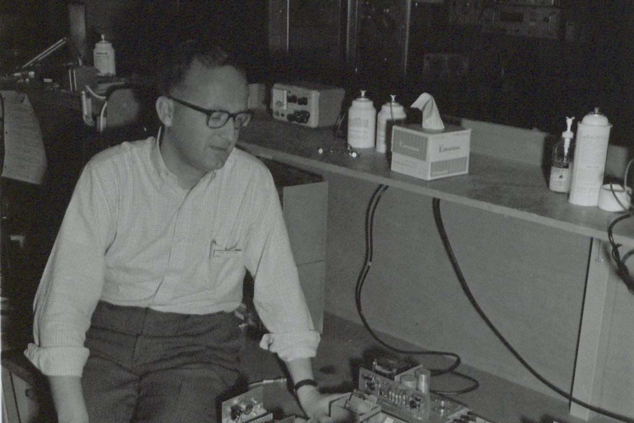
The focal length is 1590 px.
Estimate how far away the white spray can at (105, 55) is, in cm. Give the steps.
Edge pixels: (103, 34), (104, 76)
Actual size ≈ 11.5 cm
Size in pixels = sqrt((104 - 103)^2 + (76 - 34)^2) = 42 px
Distance from the camera = focal length * actual size / size in pixels = 1590 * 11.5 / 42 = 435.4 cm
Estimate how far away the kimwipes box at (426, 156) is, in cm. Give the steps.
Edge pixels: (390, 152), (470, 152)
Actual size ≈ 16.6 cm
Size in pixels = 470 - 390 = 80 px
Distance from the camera = focal length * actual size / size in pixels = 1590 * 16.6 / 80 = 329.9 cm
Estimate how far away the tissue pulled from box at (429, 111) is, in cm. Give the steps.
Edge pixels: (420, 94), (441, 130)
Actual size ≈ 8.8 cm
Size in pixels = sqrt((441 - 420)^2 + (130 - 94)^2) = 42 px
Distance from the camera = focal length * actual size / size in pixels = 1590 * 8.8 / 42 = 333.1 cm
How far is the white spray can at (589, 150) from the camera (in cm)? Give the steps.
Edge pixels: (597, 107), (582, 206)
Actual size ≈ 19.6 cm
Size in pixels = sqrt((597 - 582)^2 + (206 - 107)^2) = 100 px
Distance from the camera = focal length * actual size / size in pixels = 1590 * 19.6 / 100 = 311.6 cm
